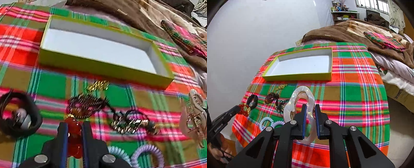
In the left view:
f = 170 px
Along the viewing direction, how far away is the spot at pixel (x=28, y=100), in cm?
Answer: 19.4 centimetres.
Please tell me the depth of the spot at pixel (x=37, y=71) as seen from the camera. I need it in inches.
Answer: 10.0 inches.
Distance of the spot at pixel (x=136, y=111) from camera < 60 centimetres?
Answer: Yes.
